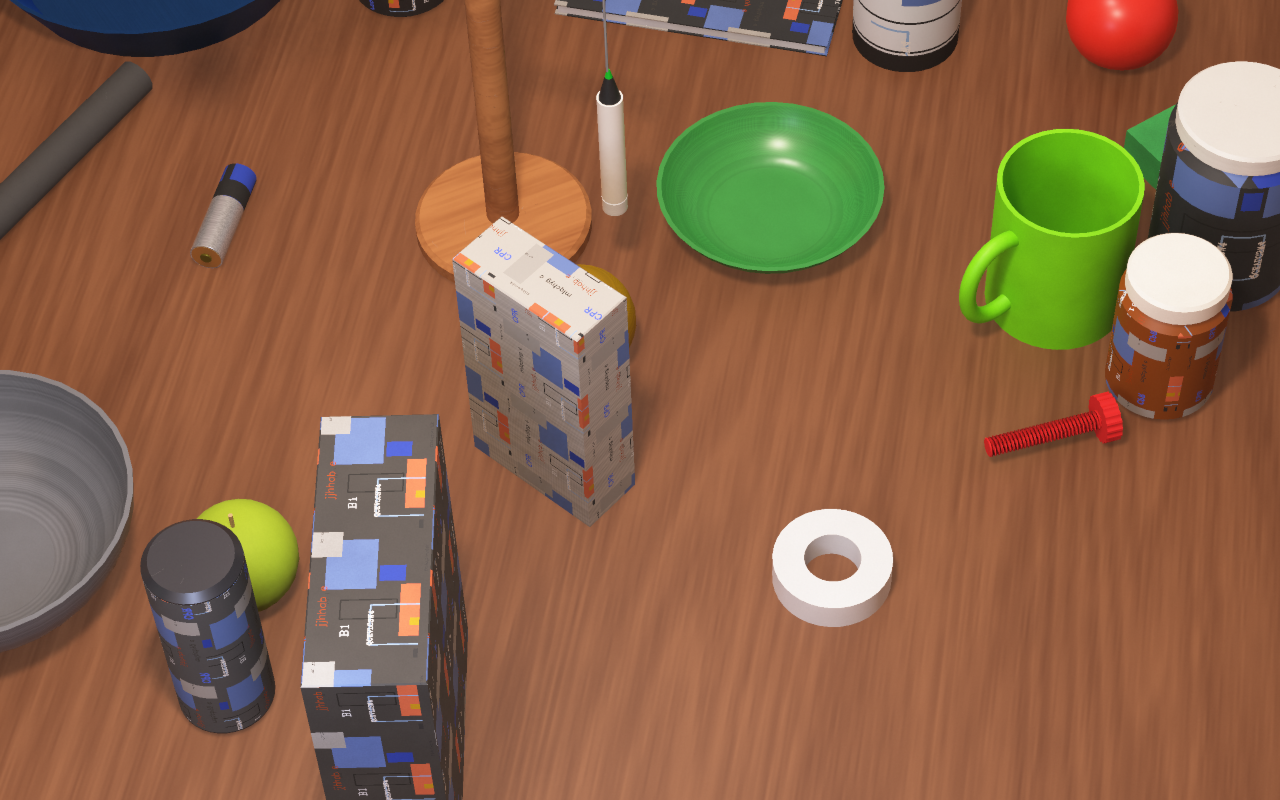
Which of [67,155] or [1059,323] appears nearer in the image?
[1059,323]

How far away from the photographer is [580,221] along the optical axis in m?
1.723

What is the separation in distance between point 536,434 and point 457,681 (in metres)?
0.163

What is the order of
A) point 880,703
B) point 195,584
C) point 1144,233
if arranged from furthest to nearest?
point 1144,233 → point 880,703 → point 195,584

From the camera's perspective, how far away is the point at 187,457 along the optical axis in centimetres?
163.7

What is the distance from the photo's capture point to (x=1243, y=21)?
1.834 m

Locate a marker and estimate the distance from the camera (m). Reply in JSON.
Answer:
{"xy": [612, 147], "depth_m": 1.600}

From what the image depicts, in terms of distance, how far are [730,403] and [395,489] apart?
0.330 meters

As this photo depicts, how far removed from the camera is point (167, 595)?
1418mm

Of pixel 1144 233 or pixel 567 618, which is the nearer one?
pixel 567 618

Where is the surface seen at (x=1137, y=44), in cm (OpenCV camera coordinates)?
(31.4, -22.5, 176.7)

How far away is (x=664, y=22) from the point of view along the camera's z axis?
1.838m

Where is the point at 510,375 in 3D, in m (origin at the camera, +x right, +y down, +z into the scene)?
(-0.071, -0.014, 1.544)

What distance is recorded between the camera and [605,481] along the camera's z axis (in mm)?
1582

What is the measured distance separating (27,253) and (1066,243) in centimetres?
64.0

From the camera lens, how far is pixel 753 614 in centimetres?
155.9

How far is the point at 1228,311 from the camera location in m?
1.577

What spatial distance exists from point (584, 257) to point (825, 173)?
16.2 cm

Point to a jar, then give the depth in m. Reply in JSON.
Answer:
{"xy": [1169, 326], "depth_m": 1.567}
